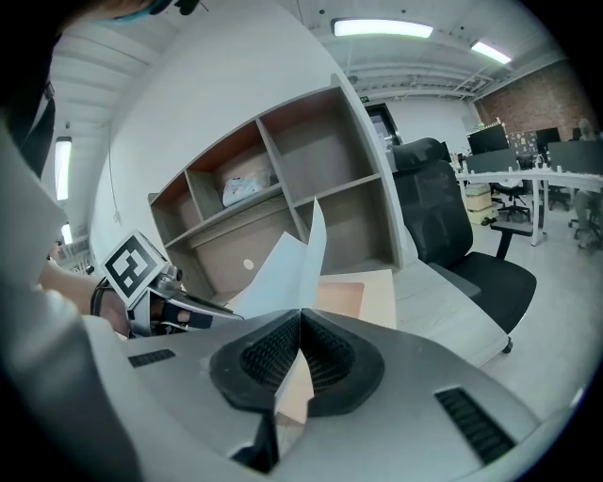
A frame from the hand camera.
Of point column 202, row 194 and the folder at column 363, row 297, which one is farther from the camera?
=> point column 202, row 194
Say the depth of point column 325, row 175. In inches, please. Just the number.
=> 18.0
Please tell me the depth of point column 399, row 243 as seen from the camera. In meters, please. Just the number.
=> 0.358
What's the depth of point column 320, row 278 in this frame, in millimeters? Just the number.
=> 401
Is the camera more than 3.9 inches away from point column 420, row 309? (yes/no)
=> Yes.
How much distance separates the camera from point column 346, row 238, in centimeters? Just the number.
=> 50.9
